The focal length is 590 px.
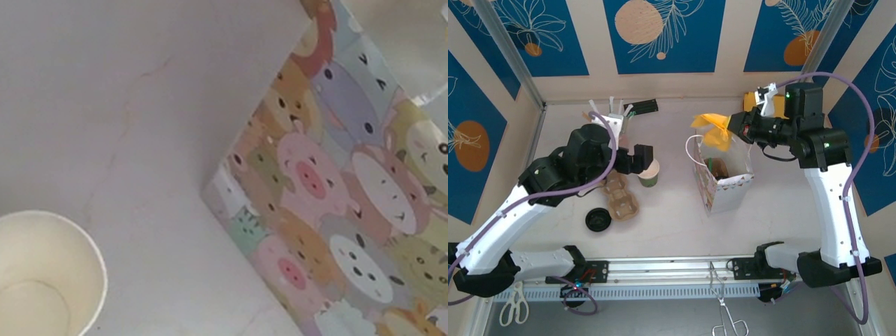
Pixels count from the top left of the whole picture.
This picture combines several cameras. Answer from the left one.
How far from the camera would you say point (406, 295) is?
0.357m

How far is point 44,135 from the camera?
50.6cm

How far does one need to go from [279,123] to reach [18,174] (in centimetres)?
23.4

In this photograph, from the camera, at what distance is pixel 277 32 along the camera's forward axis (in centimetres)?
64.6

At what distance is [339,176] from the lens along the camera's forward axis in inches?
13.71

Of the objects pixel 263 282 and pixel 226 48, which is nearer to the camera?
pixel 263 282

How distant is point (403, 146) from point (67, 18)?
39.3 centimetres

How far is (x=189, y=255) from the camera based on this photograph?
0.496 meters

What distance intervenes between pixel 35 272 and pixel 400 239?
256 mm

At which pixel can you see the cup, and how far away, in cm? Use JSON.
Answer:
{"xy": [31, 288], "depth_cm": 43.9}

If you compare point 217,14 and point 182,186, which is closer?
point 182,186

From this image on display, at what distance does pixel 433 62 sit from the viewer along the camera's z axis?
41.5cm

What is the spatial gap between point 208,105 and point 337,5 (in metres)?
0.288

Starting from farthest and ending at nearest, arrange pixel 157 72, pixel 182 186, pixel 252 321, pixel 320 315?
1. pixel 157 72
2. pixel 182 186
3. pixel 252 321
4. pixel 320 315

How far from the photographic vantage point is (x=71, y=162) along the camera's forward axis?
0.502 m

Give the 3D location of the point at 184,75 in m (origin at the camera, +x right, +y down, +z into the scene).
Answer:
(-0.039, -0.092, 0.581)

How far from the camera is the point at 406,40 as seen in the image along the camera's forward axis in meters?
0.415

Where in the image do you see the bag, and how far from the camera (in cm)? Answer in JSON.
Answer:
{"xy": [359, 243], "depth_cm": 36.7}

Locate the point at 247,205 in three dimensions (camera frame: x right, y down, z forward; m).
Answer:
(0.018, 0.029, 0.466)
